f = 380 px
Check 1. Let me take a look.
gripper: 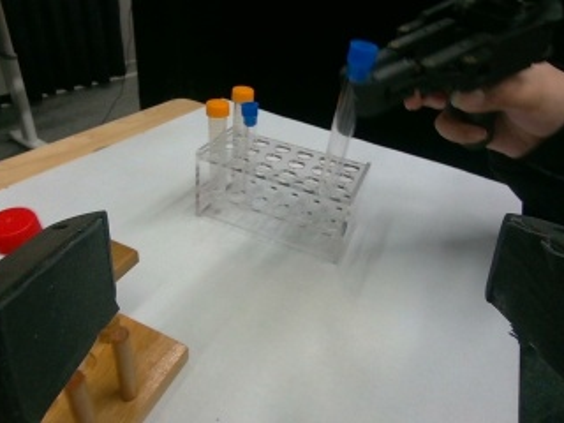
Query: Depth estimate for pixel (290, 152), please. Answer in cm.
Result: 38.9
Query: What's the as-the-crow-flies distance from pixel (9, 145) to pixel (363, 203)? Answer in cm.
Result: 183.8
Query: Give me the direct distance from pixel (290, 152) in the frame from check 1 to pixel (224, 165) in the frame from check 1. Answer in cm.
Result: 7.1
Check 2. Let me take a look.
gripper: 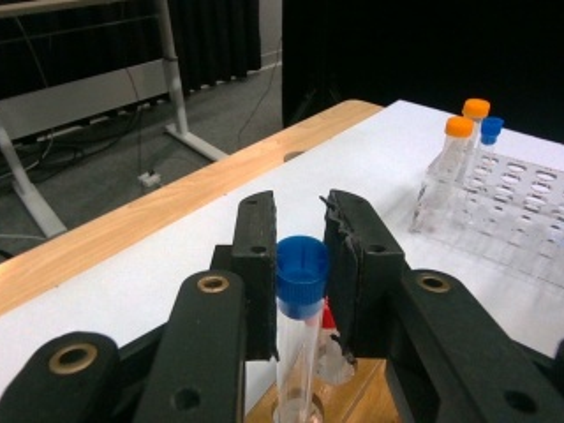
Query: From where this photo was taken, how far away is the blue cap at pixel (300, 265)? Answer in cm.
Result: 9.4
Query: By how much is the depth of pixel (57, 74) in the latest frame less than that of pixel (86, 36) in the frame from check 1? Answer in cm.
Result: 47.8
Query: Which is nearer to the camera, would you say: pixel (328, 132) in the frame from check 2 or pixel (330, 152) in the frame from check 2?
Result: pixel (330, 152) in the frame from check 2
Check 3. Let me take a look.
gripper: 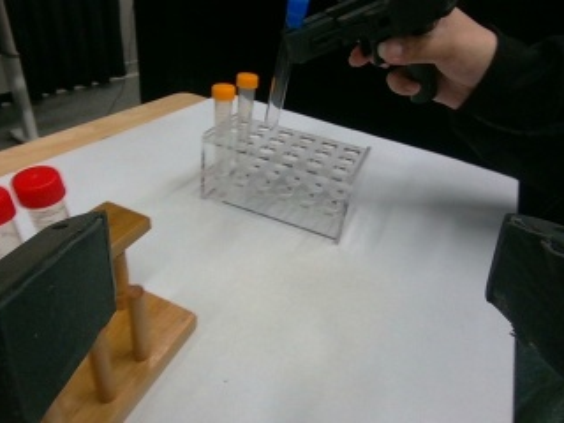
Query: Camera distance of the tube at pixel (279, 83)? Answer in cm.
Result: 34.3
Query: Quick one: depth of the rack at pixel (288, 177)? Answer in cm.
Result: 36.0
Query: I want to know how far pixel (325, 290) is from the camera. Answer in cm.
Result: 32.1
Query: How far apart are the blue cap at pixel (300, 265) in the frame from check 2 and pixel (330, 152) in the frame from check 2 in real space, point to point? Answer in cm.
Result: 45.1
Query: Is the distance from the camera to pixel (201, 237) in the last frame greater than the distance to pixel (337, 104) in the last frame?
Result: Nope
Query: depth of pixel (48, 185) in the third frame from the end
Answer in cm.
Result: 40.7
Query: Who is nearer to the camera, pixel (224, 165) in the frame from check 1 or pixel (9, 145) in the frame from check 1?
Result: pixel (224, 165) in the frame from check 1
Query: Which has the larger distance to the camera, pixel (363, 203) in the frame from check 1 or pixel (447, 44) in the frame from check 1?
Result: pixel (363, 203) in the frame from check 1
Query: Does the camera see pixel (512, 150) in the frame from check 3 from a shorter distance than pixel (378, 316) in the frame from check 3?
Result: Nope
